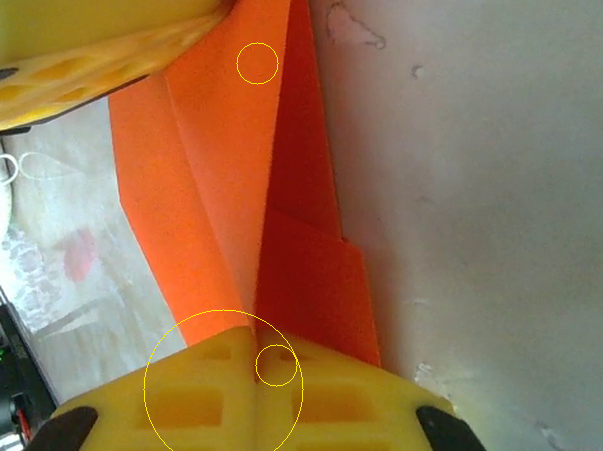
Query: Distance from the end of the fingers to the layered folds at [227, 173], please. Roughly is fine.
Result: The Euclidean distance from the gripper fingertips to the layered folds at [227, 173] is 34 mm.
